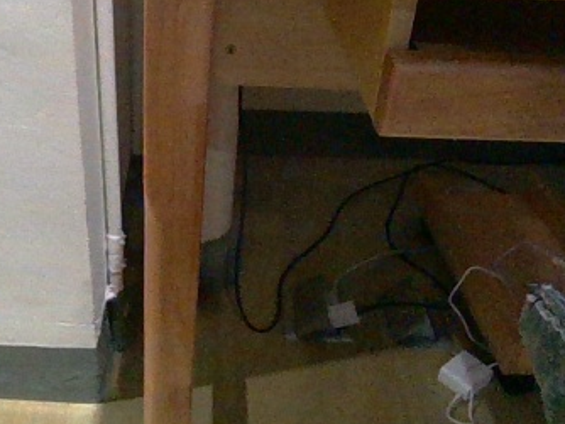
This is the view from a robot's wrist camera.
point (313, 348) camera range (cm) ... 111.9
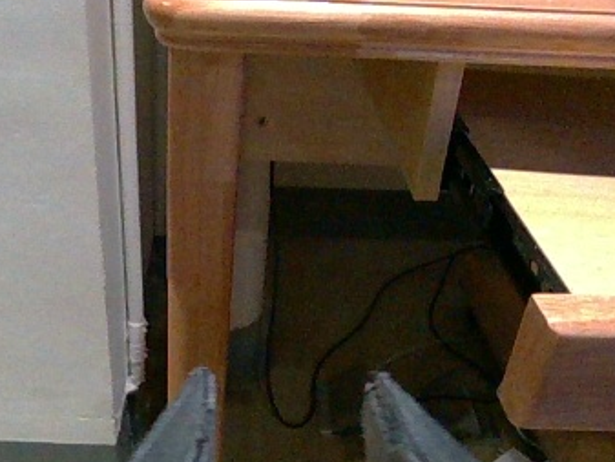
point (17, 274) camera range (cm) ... 75.6
